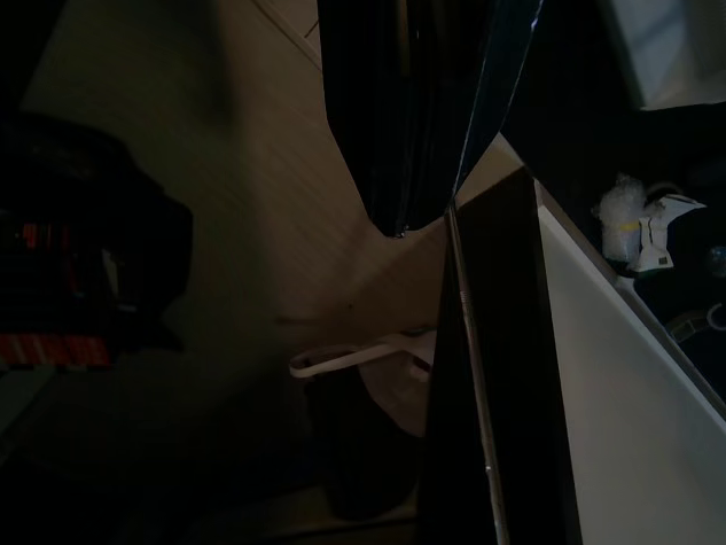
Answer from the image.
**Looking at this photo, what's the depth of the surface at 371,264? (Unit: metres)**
Estimated at 1.018 metres.

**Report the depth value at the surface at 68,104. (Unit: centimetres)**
I'd estimate 92.1 centimetres.

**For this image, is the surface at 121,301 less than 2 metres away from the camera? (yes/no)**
yes

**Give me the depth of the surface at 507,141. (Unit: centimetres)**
I'd estimate 79.2 centimetres.

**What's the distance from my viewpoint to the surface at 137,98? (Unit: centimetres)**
It's about 88.2 centimetres away.

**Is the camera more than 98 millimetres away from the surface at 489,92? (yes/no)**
no

